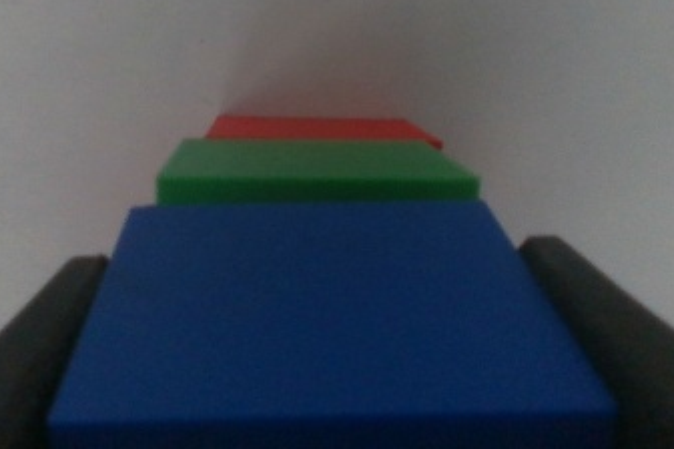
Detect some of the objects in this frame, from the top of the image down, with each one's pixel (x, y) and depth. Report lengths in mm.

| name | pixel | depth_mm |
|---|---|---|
| red block | [225, 127] | 228 |
| green block | [199, 171] | 195 |

